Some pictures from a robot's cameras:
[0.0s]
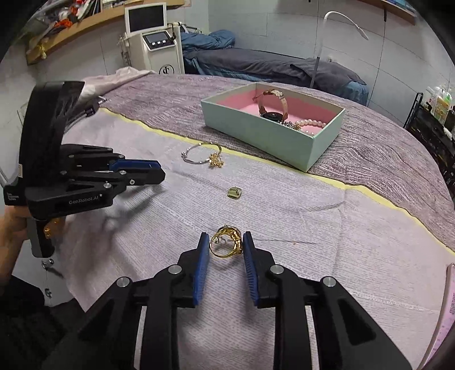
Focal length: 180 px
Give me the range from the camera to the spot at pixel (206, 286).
around 117 millimetres
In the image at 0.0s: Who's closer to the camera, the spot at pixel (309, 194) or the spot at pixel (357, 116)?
the spot at pixel (309, 194)
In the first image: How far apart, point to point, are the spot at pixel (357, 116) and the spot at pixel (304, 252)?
around 363 millimetres
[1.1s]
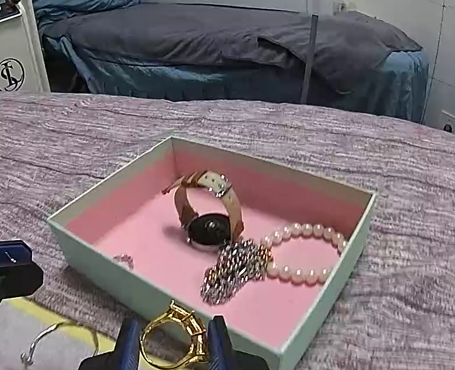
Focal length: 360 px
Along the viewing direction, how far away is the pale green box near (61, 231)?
around 231 millimetres
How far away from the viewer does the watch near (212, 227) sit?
around 283 millimetres
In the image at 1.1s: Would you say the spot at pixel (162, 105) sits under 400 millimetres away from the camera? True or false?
false
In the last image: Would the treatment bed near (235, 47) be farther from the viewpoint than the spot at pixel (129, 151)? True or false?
true
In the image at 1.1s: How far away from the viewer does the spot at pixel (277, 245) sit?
around 274 millimetres
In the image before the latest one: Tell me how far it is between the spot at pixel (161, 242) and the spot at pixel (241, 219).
around 76 millimetres
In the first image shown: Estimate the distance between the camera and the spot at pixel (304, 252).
around 126 millimetres
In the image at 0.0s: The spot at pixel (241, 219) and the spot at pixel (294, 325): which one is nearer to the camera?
the spot at pixel (294, 325)
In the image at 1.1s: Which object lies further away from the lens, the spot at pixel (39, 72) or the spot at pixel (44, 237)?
the spot at pixel (39, 72)
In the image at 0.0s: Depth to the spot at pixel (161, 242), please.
around 147 millimetres
